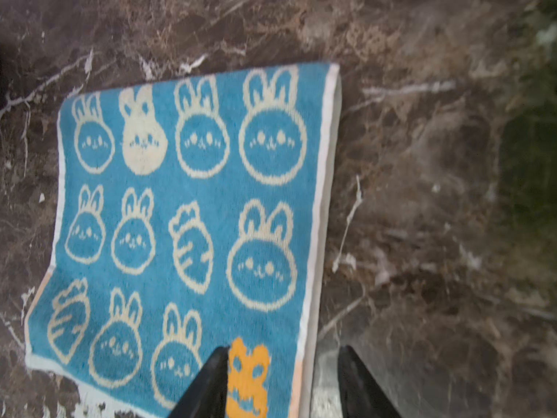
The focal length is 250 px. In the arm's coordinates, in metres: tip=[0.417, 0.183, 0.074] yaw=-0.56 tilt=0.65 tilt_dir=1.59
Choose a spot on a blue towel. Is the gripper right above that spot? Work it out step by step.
Blue towel: pixel (196, 163)
Where the gripper would land: (314, 316)
Gap right in the image ≈ -0.091 m
Gap up in the image ≈ 0.095 m
Image right, in the arm's axes = (cos(yaw), sin(yaw)) = (cos(-0.56), sin(-0.56)) = (0.847, -0.531)
Image up, in the arm's axes = (-sin(yaw), cos(yaw)) = (0.531, 0.847)
Move = gap right × image right + gap up × image up = -0.091 × (0.847, -0.531) + 0.095 × (0.531, 0.847) = (-0.027, 0.129) m
Goal = tip + move = (0.417, 0.183) + (-0.027, 0.129) = (0.390, 0.312) m
Distance to move = √((-0.027)² + 0.129²) = 0.132 m
Lined up (within 0.02 m)? 0.132 ≥ 0.02, so no
